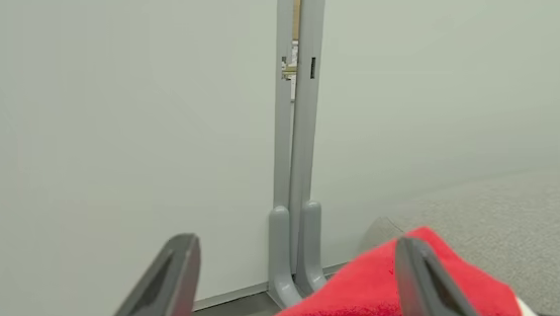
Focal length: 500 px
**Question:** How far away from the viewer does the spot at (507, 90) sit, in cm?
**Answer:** 110.2 cm.

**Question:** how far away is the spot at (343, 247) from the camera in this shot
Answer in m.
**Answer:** 1.010 m.

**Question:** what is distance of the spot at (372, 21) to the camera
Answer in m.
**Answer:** 0.881 m.

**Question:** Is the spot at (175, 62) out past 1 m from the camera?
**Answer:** No.

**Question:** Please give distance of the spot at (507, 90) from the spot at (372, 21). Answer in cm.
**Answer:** 41.3 cm.

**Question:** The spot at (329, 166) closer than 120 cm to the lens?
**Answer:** Yes.

